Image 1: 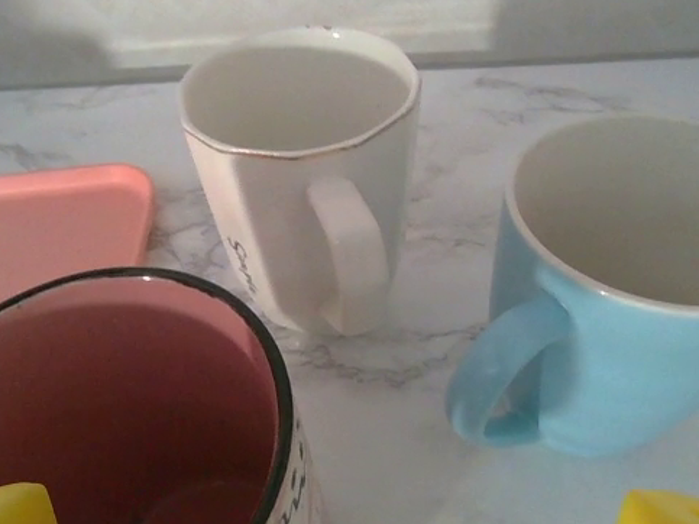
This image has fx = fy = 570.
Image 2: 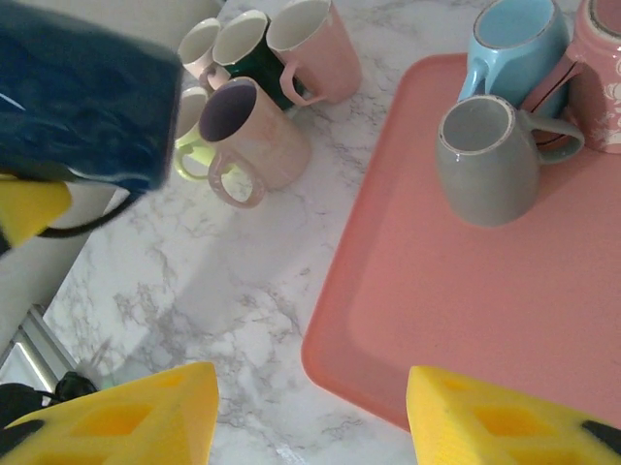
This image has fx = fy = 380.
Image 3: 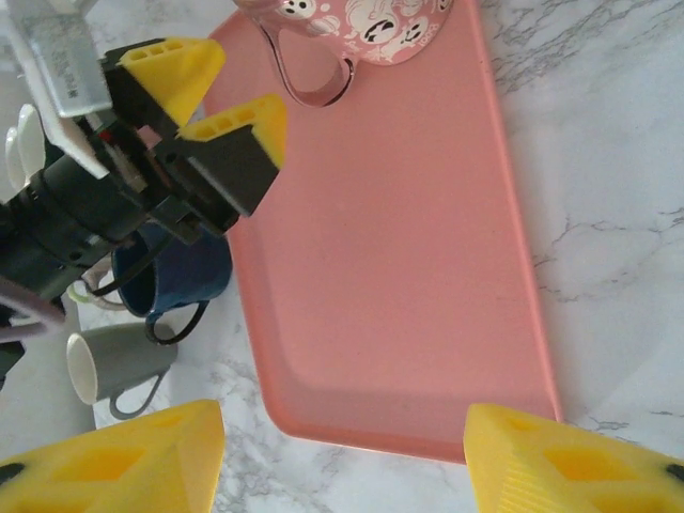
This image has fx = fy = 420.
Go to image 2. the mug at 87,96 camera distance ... 17.6 centimeters
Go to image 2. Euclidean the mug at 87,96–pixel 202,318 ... 35.1 centimeters
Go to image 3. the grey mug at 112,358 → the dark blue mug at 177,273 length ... 16.0 centimeters
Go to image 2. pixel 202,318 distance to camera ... 48.2 centimeters
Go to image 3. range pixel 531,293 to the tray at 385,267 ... 10.4 centimeters
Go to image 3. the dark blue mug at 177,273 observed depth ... 37.7 centimeters
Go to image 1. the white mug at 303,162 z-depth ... 17.2 centimeters
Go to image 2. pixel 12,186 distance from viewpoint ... 18.9 centimeters
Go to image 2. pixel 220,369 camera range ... 43.9 centimeters
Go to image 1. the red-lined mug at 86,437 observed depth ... 15.9 centimeters
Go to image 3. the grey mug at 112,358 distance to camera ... 45.5 centimeters
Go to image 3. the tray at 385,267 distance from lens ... 31.0 centimeters
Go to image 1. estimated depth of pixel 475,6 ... 42.8 centimeters
